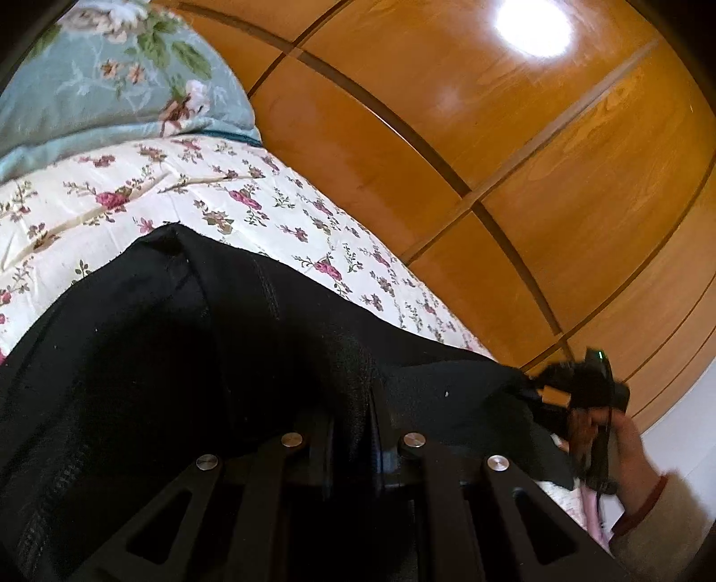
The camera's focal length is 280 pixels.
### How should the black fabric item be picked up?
Pinch a raised fold of the fabric securely and lift it gently so that it does not slip or snag.

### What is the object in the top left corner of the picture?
A light blue floral pillow

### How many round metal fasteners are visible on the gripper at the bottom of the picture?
There are four round metal fasteners visible on the gripper.

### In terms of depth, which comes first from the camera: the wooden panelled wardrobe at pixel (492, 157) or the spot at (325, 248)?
spot at (325, 248)

